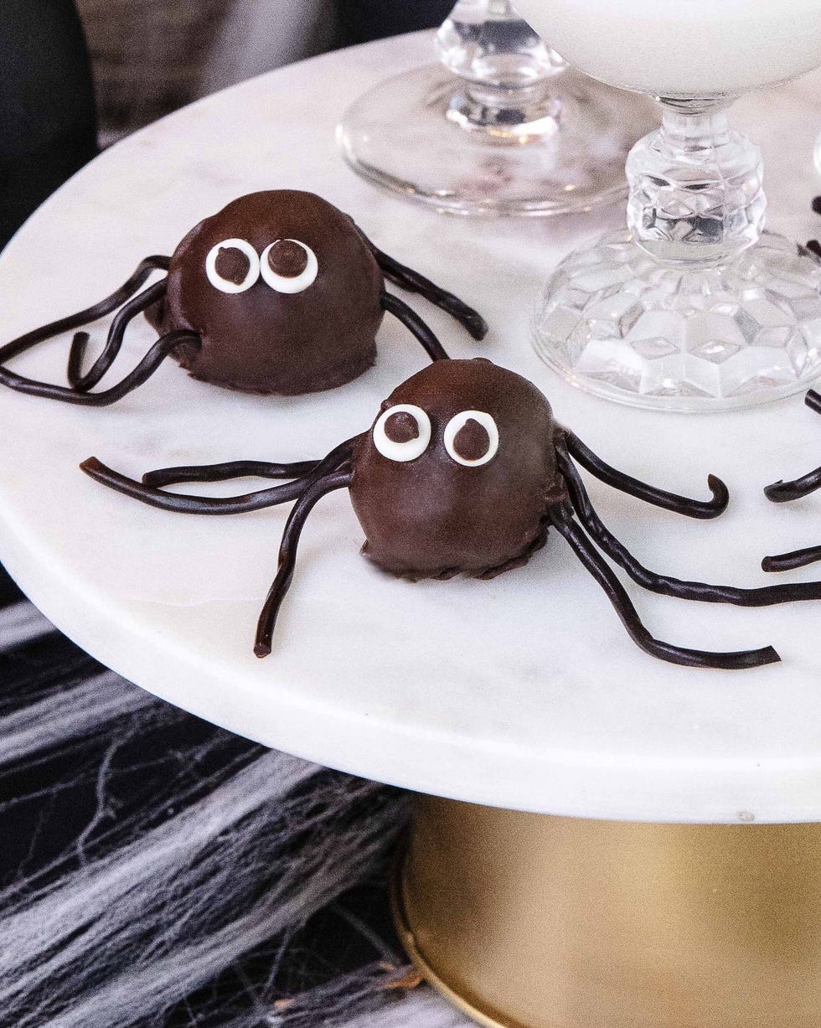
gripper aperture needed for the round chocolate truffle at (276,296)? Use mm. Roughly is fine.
38
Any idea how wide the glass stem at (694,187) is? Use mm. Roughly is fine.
25
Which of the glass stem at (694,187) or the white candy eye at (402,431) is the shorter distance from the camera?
white candy eye
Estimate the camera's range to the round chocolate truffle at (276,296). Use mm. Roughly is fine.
368
